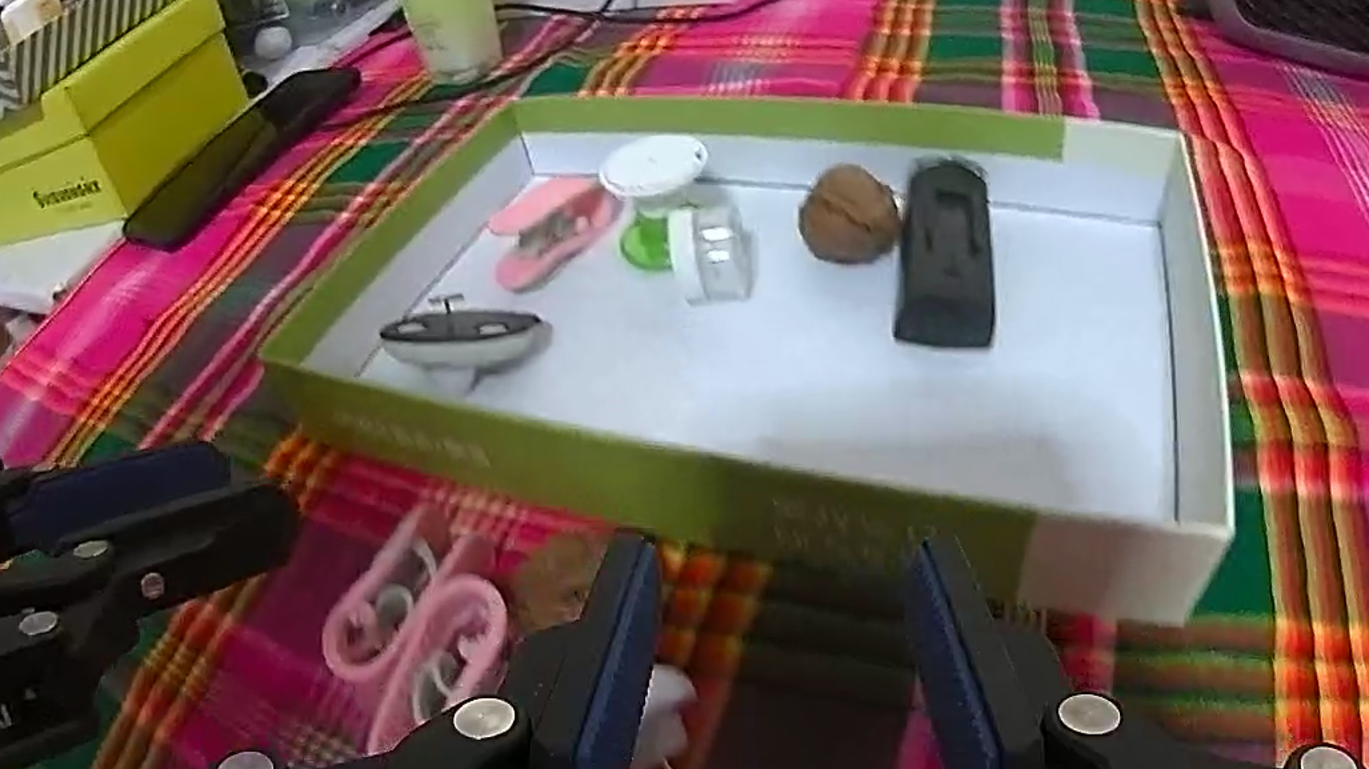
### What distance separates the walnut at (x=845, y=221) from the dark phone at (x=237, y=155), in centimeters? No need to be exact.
About 35 centimeters.

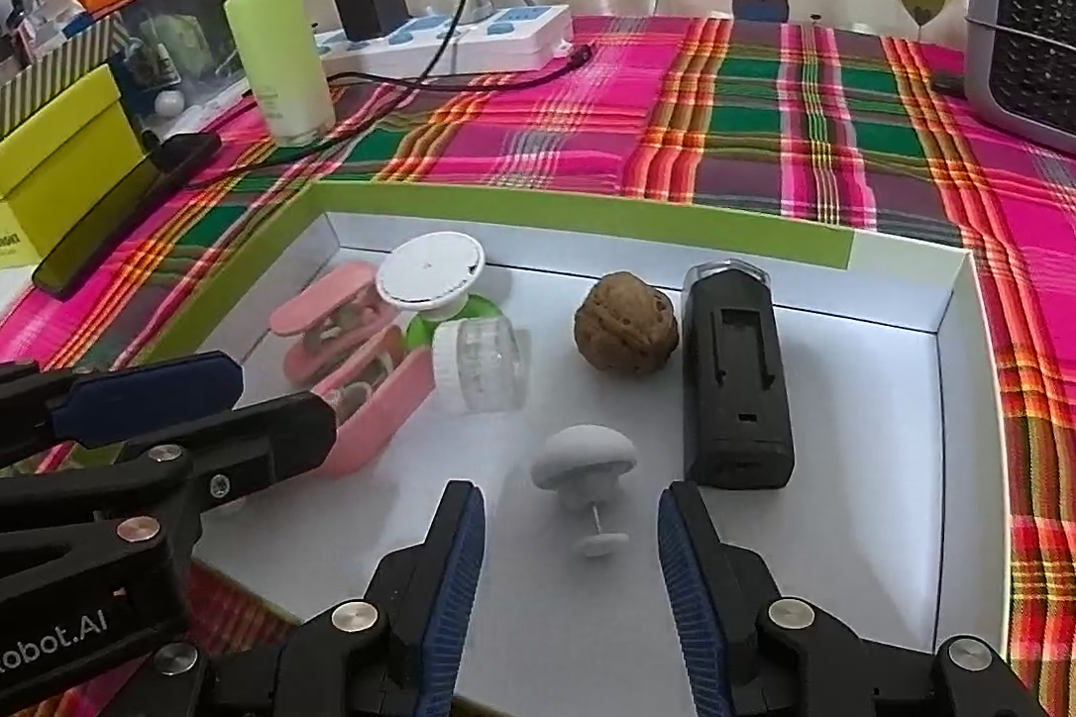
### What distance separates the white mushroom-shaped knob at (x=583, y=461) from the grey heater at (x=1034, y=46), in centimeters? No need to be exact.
About 30 centimeters.

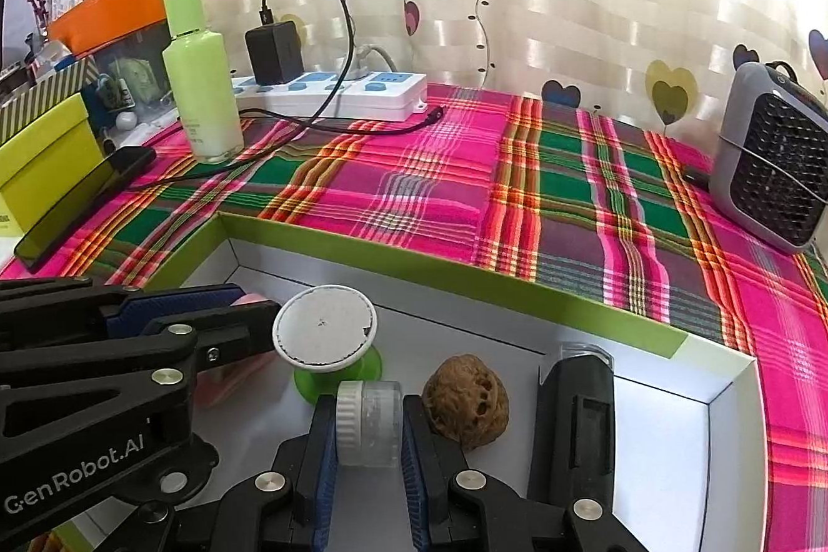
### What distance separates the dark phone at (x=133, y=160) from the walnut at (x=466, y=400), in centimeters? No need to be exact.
About 34 centimeters.

